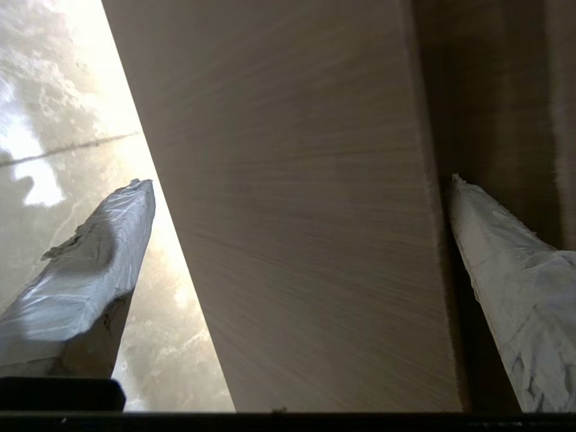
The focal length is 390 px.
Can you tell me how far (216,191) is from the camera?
0.213 meters

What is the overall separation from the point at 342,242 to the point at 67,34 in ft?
1.443

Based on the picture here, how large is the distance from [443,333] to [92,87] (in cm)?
45.9

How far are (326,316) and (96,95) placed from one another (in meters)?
0.408

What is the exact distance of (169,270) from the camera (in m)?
0.513

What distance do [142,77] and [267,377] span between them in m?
0.210

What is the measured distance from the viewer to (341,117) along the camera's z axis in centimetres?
12.3

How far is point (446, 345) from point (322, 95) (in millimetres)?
87

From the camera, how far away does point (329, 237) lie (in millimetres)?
147

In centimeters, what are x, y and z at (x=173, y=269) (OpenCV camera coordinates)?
(-15.6, 7.3, 51.7)

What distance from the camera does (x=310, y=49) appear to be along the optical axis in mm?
123

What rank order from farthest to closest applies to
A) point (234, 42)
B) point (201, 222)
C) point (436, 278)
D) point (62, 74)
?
point (62, 74)
point (201, 222)
point (234, 42)
point (436, 278)

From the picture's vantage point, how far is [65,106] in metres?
0.425

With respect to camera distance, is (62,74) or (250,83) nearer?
(250,83)

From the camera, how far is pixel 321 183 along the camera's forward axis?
141 millimetres

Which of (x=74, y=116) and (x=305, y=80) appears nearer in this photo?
(x=305, y=80)

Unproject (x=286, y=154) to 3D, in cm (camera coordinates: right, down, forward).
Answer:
(-0.1, -2.4, 15.1)

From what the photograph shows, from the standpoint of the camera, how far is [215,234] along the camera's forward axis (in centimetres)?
23.4

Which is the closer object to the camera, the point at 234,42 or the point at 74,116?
the point at 234,42

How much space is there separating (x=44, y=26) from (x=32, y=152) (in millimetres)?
138

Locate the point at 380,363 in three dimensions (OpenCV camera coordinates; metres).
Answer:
(0.035, 0.057, 0.150)

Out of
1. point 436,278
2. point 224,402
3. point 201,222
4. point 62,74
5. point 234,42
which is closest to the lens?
point 436,278

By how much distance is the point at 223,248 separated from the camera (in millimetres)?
230
